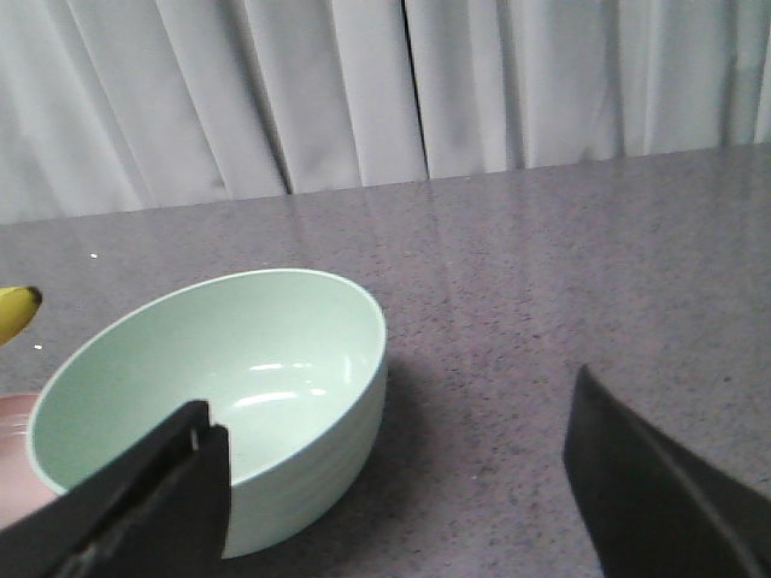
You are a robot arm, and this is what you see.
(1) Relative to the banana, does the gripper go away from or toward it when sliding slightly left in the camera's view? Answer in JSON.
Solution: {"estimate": "toward"}
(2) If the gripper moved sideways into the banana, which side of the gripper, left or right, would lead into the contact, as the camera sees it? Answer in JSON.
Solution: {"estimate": "left"}
